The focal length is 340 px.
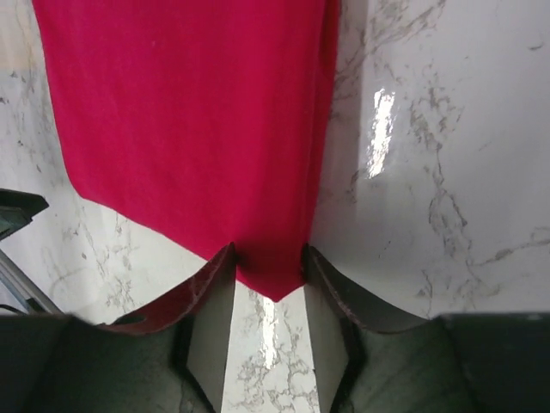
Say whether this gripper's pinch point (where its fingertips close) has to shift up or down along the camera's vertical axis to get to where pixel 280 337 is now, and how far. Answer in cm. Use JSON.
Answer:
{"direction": "down", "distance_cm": 5.0}

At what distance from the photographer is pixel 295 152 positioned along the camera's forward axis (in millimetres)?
127

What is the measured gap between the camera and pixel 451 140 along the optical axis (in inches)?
4.08

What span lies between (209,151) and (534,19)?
124mm

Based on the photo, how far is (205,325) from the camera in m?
0.08

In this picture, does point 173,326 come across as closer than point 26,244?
Yes

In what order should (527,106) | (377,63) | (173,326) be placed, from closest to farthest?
(173,326), (527,106), (377,63)

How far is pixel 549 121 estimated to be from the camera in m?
0.09

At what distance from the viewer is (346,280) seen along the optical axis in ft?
0.33

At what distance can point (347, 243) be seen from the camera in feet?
0.45

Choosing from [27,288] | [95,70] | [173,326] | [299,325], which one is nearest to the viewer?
[173,326]

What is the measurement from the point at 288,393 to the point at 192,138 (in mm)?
152

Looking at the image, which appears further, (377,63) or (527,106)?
(377,63)

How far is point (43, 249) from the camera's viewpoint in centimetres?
43.0

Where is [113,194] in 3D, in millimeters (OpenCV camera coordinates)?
(-108, -9, 226)

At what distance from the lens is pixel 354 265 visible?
0.14 m

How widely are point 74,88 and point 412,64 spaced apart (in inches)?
8.07

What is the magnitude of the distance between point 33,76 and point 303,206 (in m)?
0.29

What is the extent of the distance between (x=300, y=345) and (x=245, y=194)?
0.09 metres

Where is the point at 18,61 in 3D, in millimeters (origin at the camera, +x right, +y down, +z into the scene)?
(-230, -131, 300)

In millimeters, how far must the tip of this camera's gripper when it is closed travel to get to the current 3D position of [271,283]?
15

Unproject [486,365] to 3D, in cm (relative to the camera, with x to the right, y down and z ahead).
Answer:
(2.0, 1.5, 3.1)

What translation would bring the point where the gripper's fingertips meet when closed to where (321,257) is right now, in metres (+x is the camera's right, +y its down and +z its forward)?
(0.020, -0.002, -0.024)

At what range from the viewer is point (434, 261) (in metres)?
0.12

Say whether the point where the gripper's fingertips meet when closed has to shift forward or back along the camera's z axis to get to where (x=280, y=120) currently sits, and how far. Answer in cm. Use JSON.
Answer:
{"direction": "back", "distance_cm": 2.4}

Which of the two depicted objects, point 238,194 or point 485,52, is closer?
point 485,52

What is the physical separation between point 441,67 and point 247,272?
11.2 cm
